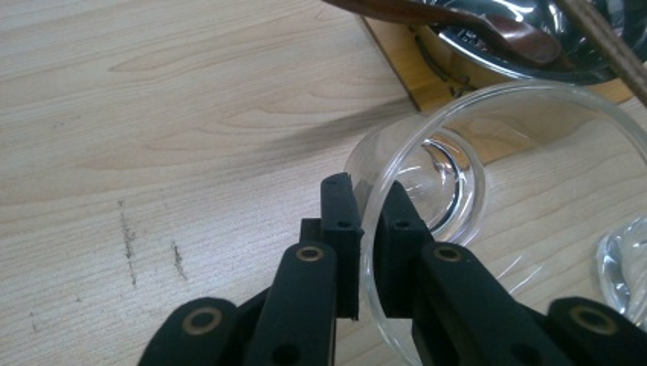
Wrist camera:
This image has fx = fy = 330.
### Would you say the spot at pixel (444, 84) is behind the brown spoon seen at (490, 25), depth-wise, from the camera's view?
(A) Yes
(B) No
A

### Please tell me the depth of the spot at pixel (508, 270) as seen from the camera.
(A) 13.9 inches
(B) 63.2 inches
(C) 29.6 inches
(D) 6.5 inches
D

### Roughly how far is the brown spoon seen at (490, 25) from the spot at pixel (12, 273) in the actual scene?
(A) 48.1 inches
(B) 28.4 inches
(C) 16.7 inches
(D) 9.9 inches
D

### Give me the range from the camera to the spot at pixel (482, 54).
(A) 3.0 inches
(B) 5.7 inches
B

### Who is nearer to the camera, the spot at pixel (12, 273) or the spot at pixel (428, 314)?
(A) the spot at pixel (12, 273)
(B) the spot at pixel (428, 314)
B

